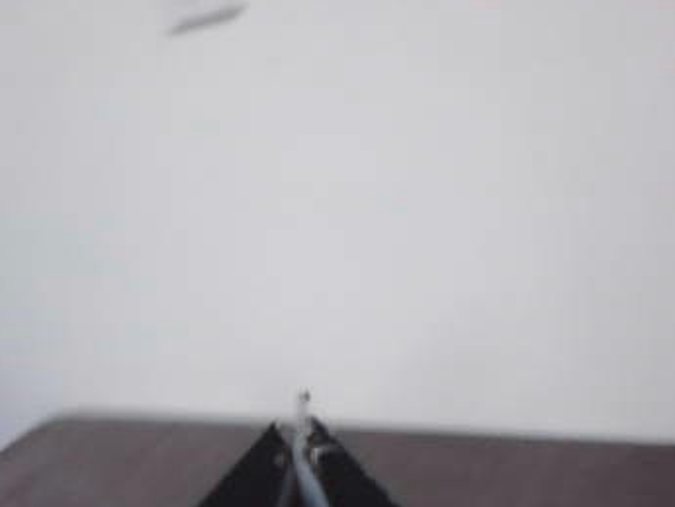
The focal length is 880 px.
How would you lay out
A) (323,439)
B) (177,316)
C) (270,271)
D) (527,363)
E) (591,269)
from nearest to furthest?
(323,439), (591,269), (527,363), (270,271), (177,316)

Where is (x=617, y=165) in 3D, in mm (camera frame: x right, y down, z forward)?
(236, -74, 763)

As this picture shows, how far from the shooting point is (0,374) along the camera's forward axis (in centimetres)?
121.0

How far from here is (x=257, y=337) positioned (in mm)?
999

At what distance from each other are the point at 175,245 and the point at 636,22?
53.4 cm

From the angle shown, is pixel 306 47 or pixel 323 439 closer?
pixel 323 439

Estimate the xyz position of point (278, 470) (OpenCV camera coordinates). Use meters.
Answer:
(-0.007, 0.027, 0.110)

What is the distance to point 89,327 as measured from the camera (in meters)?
1.105

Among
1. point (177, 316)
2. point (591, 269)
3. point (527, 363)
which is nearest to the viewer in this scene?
point (591, 269)

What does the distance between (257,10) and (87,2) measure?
20.2 cm

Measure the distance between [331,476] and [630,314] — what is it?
2.450ft

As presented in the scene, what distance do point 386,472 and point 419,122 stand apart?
34.2cm

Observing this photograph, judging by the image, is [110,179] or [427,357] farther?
[110,179]

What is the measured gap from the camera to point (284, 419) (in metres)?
1.028

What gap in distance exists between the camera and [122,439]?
1.051m

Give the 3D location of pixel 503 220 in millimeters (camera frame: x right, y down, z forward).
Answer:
(153, -31, 823)

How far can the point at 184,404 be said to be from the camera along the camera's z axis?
3.560 ft

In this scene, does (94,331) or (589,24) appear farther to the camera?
(94,331)

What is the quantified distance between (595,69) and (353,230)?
0.915 ft

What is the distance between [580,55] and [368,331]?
35.2cm

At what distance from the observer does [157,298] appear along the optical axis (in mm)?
1039

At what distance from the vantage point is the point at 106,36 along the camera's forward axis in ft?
3.046

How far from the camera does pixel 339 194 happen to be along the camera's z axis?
885 millimetres
